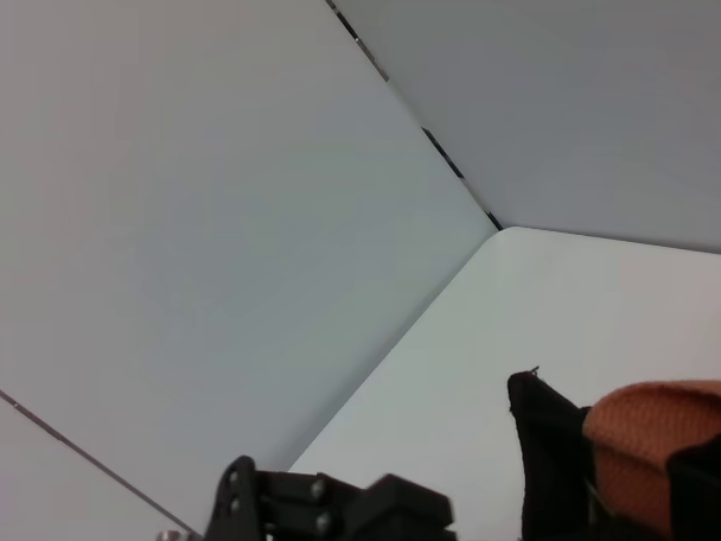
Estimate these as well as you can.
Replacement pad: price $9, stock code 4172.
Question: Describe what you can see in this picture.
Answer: A plain white surface meets pale grey panels at a corner, with blurry black parts and a piece of orange textured material in the foreground at the bottom.

Question: How far away does the point at (657, 428) sit from the point where this was shot?
Answer: About 18.8 cm.

Question: I want to know how far the surface at (186, 39) is from the camera.
Answer: Somewhere near 58.6 cm.

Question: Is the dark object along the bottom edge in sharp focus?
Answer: No, it looks soft and blurry.

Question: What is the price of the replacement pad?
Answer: $9

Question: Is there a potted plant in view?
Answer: No, there is no potted plant in view.

